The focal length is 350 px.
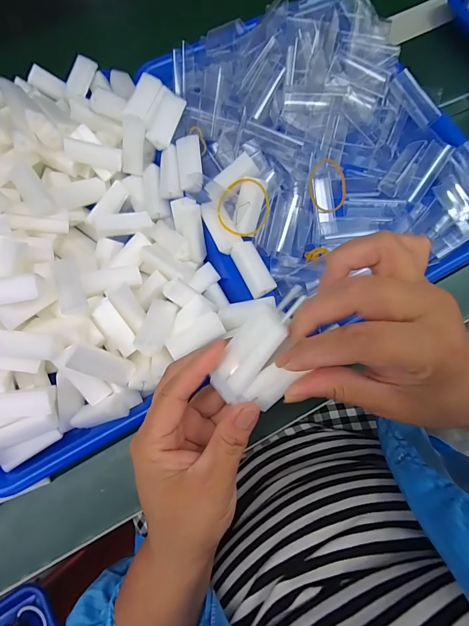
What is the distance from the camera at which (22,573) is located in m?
0.260

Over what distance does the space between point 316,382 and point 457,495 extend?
13.3 centimetres

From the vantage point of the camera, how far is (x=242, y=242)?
286mm

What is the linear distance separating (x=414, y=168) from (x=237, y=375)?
0.263 m

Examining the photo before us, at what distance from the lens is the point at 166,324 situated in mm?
268

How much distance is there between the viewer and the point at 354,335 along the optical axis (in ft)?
0.527

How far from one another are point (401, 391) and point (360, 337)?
0.046 metres

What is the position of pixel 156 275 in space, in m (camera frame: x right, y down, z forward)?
(-0.065, -0.031, 0.290)

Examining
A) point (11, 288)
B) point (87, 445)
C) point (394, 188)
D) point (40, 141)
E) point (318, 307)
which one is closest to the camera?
point (318, 307)

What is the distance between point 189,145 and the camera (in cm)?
30.2

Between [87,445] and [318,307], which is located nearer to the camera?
[318,307]

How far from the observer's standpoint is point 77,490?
0.919ft

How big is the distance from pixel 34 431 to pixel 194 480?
5.59 inches

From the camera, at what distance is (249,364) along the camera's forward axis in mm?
193

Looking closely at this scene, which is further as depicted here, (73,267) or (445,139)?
(445,139)

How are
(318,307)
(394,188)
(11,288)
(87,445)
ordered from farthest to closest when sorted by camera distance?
(394,188) > (87,445) > (11,288) > (318,307)

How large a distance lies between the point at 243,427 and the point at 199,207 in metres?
0.181

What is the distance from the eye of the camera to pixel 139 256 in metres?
0.298

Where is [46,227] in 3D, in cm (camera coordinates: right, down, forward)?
(-15.3, -7.0, 28.4)

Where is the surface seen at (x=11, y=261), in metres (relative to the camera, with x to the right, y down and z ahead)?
(-0.158, -0.036, 0.248)

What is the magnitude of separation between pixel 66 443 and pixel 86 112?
10.80 inches

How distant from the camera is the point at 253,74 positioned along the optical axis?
33.1 cm

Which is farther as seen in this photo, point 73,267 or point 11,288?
point 73,267
